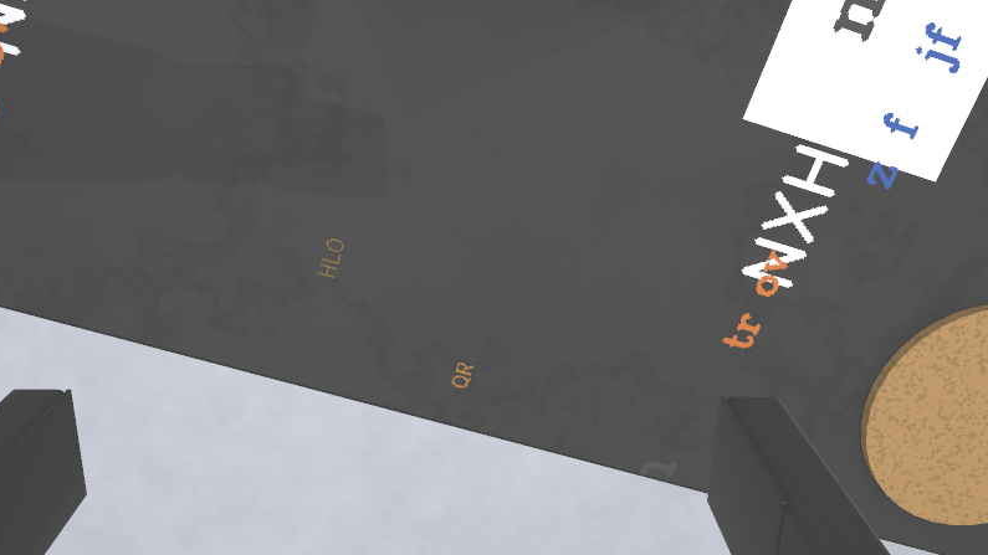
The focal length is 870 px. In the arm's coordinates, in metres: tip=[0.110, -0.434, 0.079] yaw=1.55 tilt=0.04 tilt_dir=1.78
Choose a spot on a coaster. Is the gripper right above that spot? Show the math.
Coaster: at (933, 422)
Going straight down, the gripper lands at: (411, 209)
Error right in the picture ≈ 0.182 m
Error up in the picture ≈ -0.076 m
Picture right, in the arm's axes = (cos(yaw), sin(yaw)) = (cos(1.55), sin(1.55)) = (0.021, 1.000)
Picture up, in the arm's axes = (-sin(yaw), cos(yaw)) = (-1.000, 0.021)
Move = error right · picture right + error up · picture up = 0.182 · (0.021, 1.000) + (-0.076) · (-1.000, 0.021) = (0.080, 0.180) m
Target = tip + move = (0.110, -0.434) + (0.080, 0.180) = (0.190, -0.254) m
Length of the move = √(0.080² + 0.180²) = 0.197 m
Lined up (within 0.02 m)? 0.197 ≥ 0.02, so no
